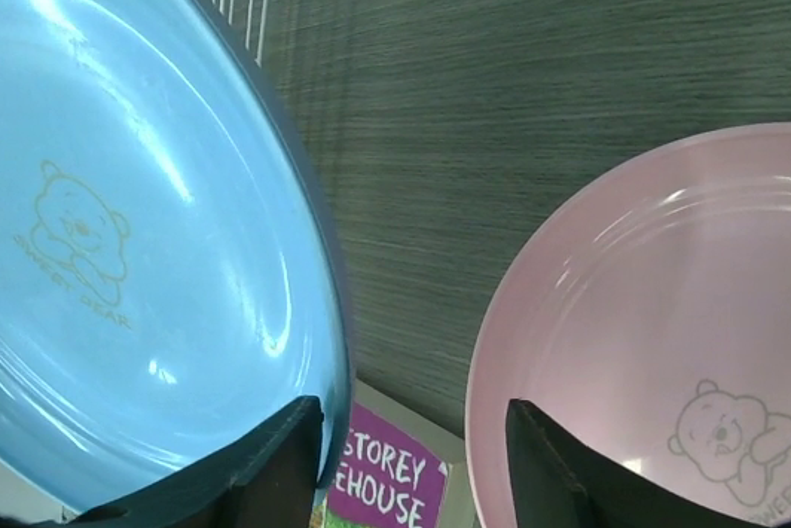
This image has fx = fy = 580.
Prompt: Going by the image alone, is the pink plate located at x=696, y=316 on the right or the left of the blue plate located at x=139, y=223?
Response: right

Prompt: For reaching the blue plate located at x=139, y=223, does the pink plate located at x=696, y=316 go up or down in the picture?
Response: up

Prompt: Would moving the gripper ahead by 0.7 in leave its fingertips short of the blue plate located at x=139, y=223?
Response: yes

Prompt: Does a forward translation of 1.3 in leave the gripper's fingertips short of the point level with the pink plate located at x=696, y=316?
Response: yes

